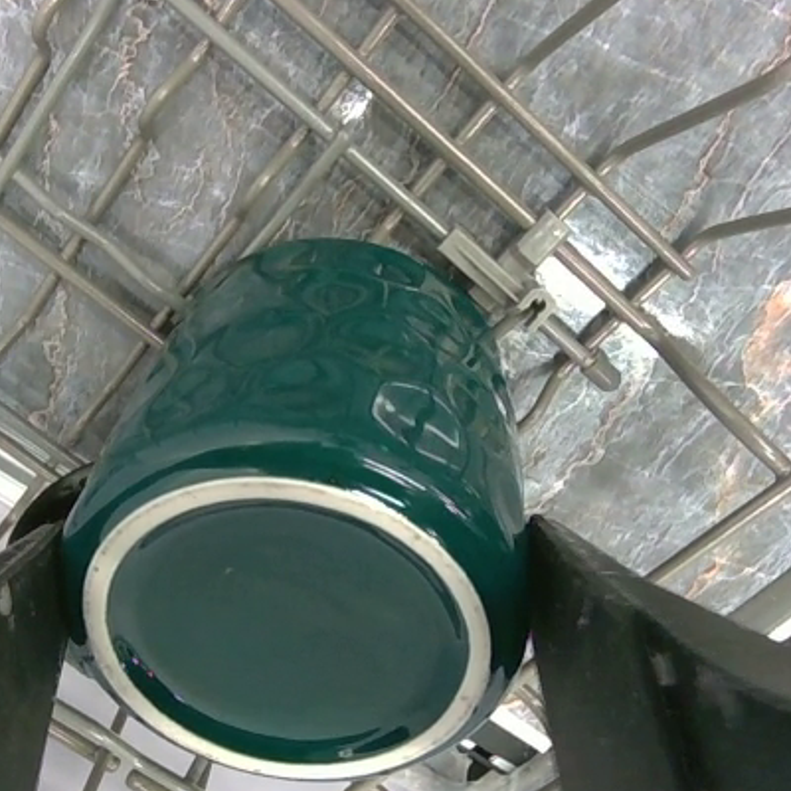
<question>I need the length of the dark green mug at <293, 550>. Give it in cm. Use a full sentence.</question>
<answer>In real life, the dark green mug at <293, 550> is about 10.8cm long.</answer>
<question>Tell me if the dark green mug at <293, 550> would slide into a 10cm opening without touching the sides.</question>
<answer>Yes.</answer>
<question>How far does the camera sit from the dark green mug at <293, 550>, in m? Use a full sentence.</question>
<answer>The estimated depth of the dark green mug at <293, 550> from the camera is 0.113m.</answer>
